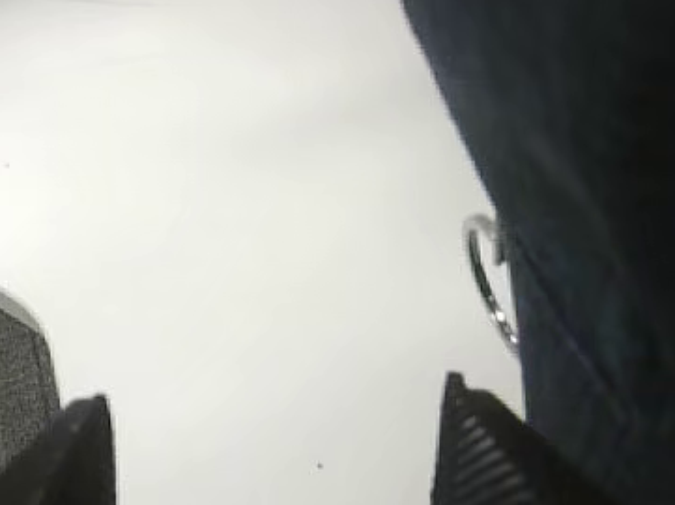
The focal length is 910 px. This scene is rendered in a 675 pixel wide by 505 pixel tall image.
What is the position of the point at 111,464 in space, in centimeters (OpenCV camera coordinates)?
(-2.8, 2.6, 11.3)

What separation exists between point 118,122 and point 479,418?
0.255 m

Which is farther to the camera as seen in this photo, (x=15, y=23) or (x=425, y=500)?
(x=15, y=23)

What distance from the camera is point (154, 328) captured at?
263 millimetres

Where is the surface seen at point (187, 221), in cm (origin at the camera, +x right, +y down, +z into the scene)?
(-4.8, -1.0, 29.2)

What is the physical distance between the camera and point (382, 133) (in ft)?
1.000

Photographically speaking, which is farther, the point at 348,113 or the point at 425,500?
the point at 348,113

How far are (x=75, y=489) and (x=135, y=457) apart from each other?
0.472 feet

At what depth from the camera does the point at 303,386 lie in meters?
0.240

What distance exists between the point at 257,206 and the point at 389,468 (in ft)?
0.344

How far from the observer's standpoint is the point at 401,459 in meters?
0.220

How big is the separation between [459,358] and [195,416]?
70 mm

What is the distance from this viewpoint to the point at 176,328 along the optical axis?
26.2 centimetres

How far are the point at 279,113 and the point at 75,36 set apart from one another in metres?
0.116

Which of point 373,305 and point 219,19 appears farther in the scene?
point 219,19

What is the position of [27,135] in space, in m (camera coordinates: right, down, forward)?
(-0.117, -0.044, 0.341)

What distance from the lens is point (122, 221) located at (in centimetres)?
29.8

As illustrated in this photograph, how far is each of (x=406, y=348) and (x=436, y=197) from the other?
0.057m

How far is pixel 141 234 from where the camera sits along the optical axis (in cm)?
29.2

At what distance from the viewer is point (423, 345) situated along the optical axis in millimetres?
242

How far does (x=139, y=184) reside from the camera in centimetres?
30.9
